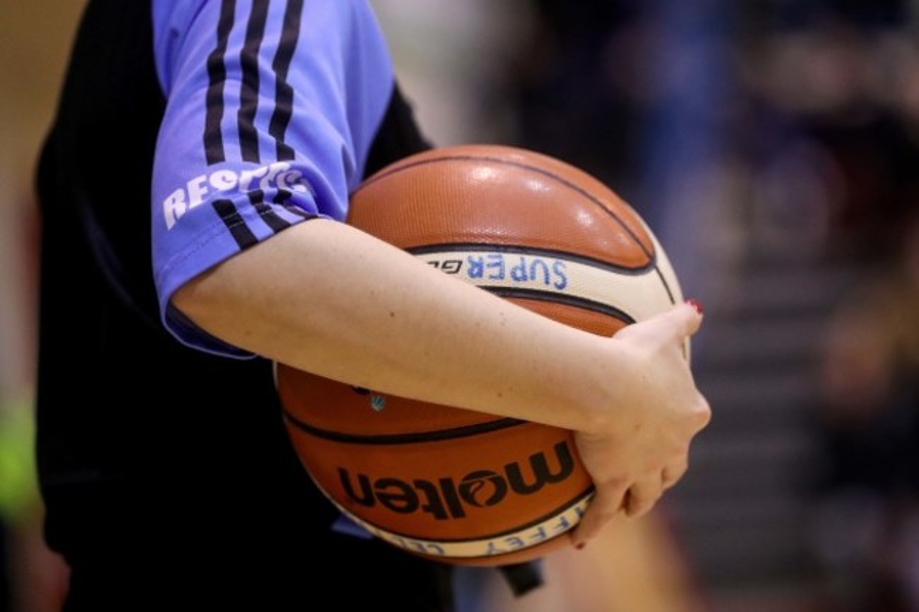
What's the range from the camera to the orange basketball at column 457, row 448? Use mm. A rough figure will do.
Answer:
I'd say 1080 mm.
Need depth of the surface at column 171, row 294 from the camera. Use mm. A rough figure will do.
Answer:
Approximately 994 mm.
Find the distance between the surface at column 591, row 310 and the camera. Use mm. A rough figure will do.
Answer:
Somewhere near 1100 mm.
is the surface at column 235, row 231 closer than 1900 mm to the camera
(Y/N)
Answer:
Y.
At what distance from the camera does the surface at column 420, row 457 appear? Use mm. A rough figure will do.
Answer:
Its depth is about 1086 mm.
